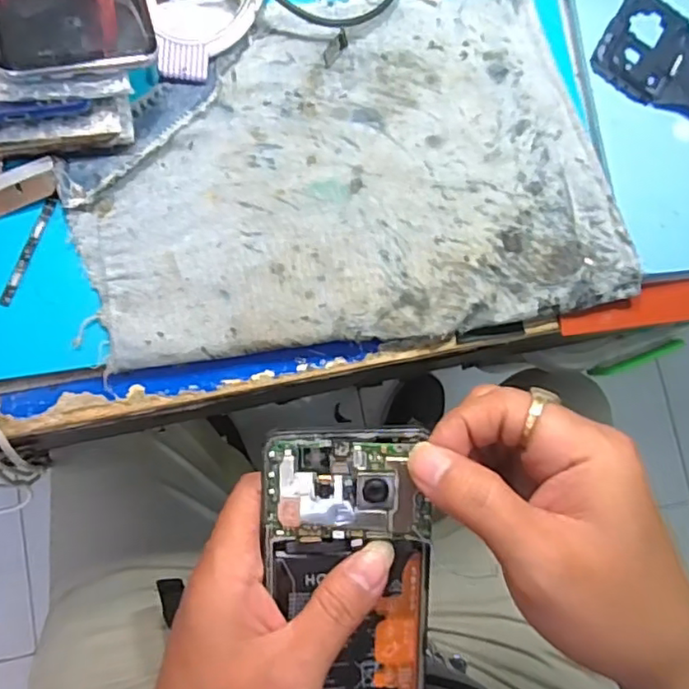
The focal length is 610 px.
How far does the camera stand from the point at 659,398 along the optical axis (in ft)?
4.10

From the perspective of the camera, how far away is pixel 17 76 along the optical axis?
26.8 centimetres

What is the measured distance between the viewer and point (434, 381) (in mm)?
1114

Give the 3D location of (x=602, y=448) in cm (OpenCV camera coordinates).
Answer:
(9.7, 3.9, 23.5)

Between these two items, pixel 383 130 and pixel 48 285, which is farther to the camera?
pixel 383 130

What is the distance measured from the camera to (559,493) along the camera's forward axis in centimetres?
23.5

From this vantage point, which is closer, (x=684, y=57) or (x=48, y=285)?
(x=48, y=285)

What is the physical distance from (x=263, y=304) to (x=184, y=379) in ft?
0.18

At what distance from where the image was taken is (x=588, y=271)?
0.34 metres

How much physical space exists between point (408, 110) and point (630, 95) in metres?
0.13

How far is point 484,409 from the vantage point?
0.824 feet

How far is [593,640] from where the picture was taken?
22.5 cm

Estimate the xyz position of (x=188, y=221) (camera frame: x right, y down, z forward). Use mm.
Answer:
(-82, -65, 314)

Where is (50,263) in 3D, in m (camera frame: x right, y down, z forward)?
(-0.147, -0.041, 0.296)

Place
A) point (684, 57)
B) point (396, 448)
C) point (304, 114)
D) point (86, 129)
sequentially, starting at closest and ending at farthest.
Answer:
point (396, 448) → point (86, 129) → point (304, 114) → point (684, 57)

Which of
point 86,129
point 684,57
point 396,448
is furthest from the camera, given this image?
point 684,57

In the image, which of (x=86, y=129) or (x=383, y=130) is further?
(x=383, y=130)

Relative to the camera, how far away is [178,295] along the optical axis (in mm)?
307

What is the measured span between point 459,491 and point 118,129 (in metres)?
0.24

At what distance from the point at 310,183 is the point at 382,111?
6.0 cm

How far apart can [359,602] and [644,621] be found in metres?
0.10

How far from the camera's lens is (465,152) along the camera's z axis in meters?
0.35

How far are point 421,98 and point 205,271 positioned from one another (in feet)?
0.52
